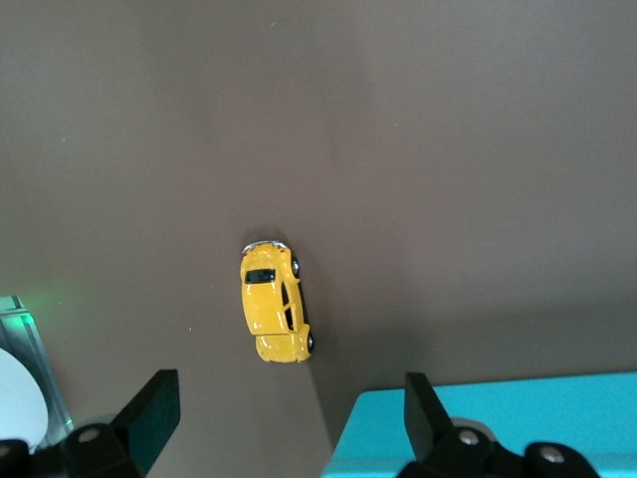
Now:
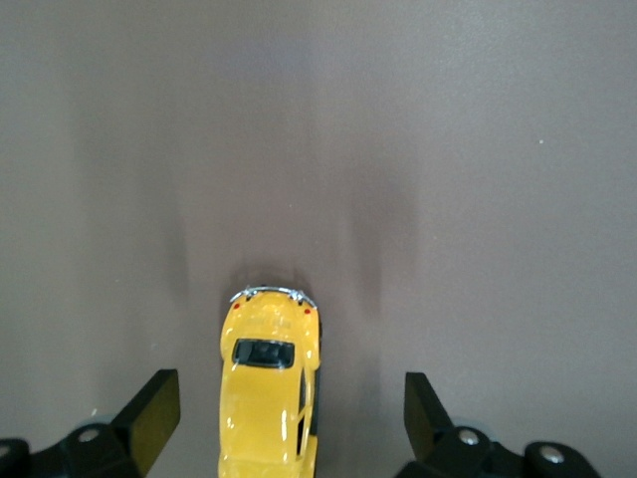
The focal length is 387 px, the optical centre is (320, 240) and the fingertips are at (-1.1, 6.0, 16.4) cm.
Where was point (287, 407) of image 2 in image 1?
[277, 303]
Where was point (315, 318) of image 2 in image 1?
[287, 254]
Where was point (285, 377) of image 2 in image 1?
[272, 287]
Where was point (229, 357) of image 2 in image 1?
[243, 281]
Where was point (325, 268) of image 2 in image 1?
[291, 225]
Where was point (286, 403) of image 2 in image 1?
[276, 300]
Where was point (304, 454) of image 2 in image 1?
[297, 330]
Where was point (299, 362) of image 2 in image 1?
[279, 278]
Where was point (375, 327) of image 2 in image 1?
[327, 255]
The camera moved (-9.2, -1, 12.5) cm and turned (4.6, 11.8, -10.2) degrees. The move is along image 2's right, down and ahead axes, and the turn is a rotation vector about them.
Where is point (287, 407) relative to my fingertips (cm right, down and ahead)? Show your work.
Same point in image 1: (277, 303)
Lens distortion: small
With the camera's turn undone = (277, 303) rotated by (-4.6, -11.8, 10.2) degrees = (178, 323)
Shift in x = 178 - 287 = -109 px
Pixels from centre = 178 - 320 = -142 px
Depth = (focal length * move right - pixels from centre * move ahead) / shift = (387 * (-9.2) - (-142) * 12.5) / (-109) = (-3560.4 - (-1775)) / (-109) = -1785.4 / (-109) = 16.4 cm
Right of the camera = (x - centre x) * depth / focal length = (287 - 320) * 16.4 / 387 = -1.4 cm
Down from the camera = (y - centre y) * depth / focal length = (407 - 240) * 16.4 / 387 = 7.1 cm
From the fingertips = (right, down, depth) - fingertips = (-1.4, 7.1, 16.4) - (-1.1, 6.0, 16.4) = (-0.3, 1.1, 0.0) cm
Between the fingers? maybe
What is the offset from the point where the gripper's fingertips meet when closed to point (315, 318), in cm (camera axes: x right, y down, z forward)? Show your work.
Same point in image 1: (287, 254)
Lens distortion: small
With the camera's turn undone = (287, 254) rotated by (-4.6, -11.8, 10.2) degrees = (199, 273)
Shift in x = 199 - 315 = -116 px
Pixels from centre = 199 - 320 = -121 px
Depth = (focal length * move right - pixels from centre * move ahead) / shift = (387 * (-9.2) - (-121) * 12.5) / (-116) = (-3560.4 - (-1512.5)) / (-116) = -2047.9 / (-116) = 17.7 cm
Right of the camera = (x - centre x) * depth / focal length = (315 - 320) * 17.7 / 387 = -0.2 cm
Down from the camera = (y - centre y) * depth / focal length = (318 - 240) * 17.7 / 387 = 3.6 cm
From the fingertips = (right, down, depth) - fingertips = (-0.2, 3.6, 17.7) - (-1.1, 6.0, 16.4) = (0.9, -2.4, 1.3) cm
Between the fingers? no
